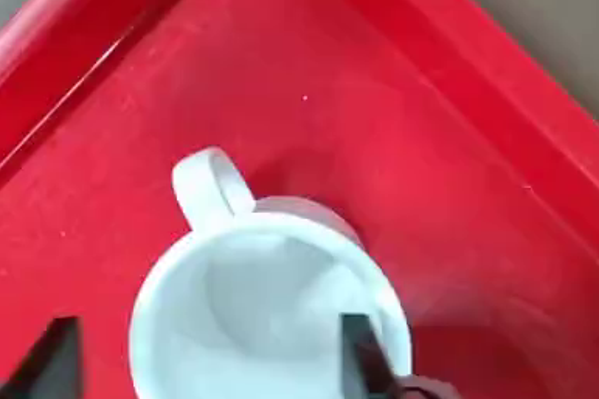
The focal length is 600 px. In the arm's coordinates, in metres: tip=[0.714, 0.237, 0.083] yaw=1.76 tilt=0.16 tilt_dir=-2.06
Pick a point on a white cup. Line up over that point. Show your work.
White cup: pixel (269, 343)
Going straight down, the gripper lands at: (240, 279)
Error right in the picture ≈ 0.009 m
Error up in the picture ≈ -0.020 m
Picture right, in the arm's axes = (cos(yaw), sin(yaw)) = (cos(1.76), sin(1.76)) = (-0.188, 0.982)
Picture up, in the arm's axes = (-sin(yaw), cos(yaw)) = (-0.982, -0.188)
Move = error right × picture right + error up × picture up = 0.009 × (-0.188, 0.982) + (-0.020) × (-0.982, -0.188) = (0.018, 0.013) m
Target = tip + move = (0.714, 0.237) + (0.018, 0.013) = (0.732, 0.250) m
Distance to move = √(0.018² + 0.013²) = 0.022 m
Lined up before the move (within 0.02 m)? 0.022 ≥ 0.02, so no
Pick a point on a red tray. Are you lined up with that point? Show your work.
Red tray: pixel (30, 151)
Going straight down, the gripper lands at: (240, 279)
Error right in the picture ≈ -0.089 m
Error up in the picture ≈ 0.042 m
Picture right, in the arm's axes = (cos(yaw), sin(yaw)) = (cos(1.76), sin(1.76)) = (-0.188, 0.982)
Picture up, in the arm's axes = (-sin(yaw), cos(yaw)) = (-0.982, -0.188)
Move = error right × picture right + error up × picture up = -0.089 × (-0.188, 0.982) + 0.042 × (-0.982, -0.188) = (-0.025, -0.095) m
Target = tip + move = (0.714, 0.237) + (-0.025, -0.095) = (0.689, 0.142) m
Distance to move = √((-0.025)² + (-0.095)²) = 0.098 m
Lined up (within 0.02 m)? 0.098 ≥ 0.02, so no
